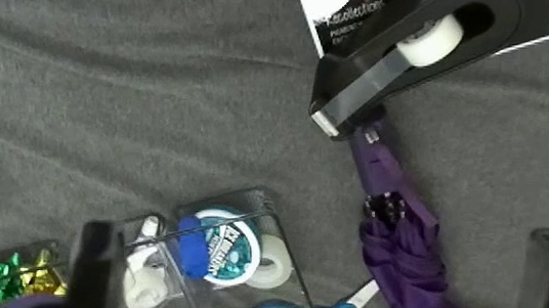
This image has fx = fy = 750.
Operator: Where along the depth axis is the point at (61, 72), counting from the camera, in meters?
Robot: Its depth is about 0.646 meters.
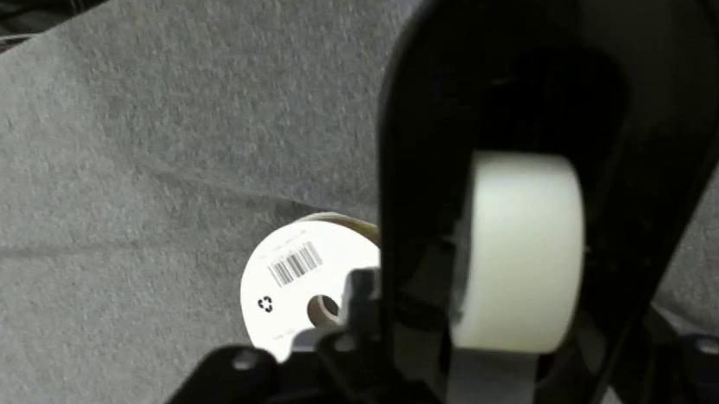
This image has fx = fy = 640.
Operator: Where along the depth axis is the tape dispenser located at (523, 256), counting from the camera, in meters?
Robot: Its depth is about 0.119 meters.
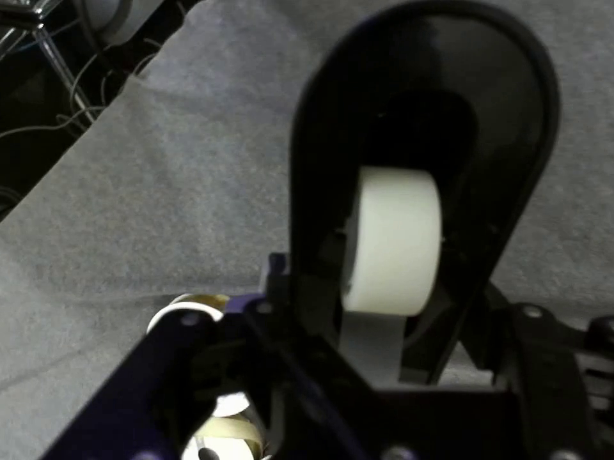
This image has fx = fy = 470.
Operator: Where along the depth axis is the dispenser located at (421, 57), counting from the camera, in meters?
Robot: Its depth is about 0.117 meters.
